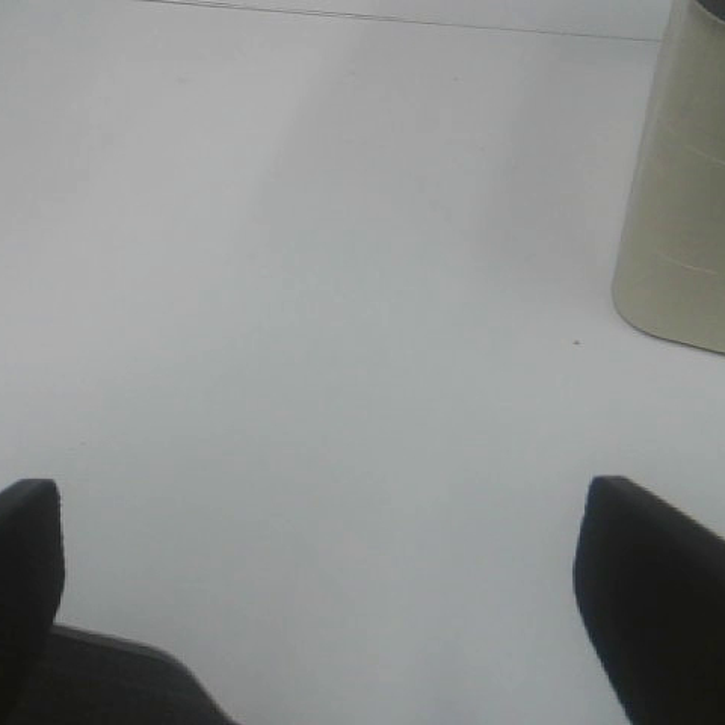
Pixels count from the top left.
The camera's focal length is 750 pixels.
In this image, how far are the gripper's fingertips from the beige bin at (719,197)? Measure in inches. Answer: 12.7
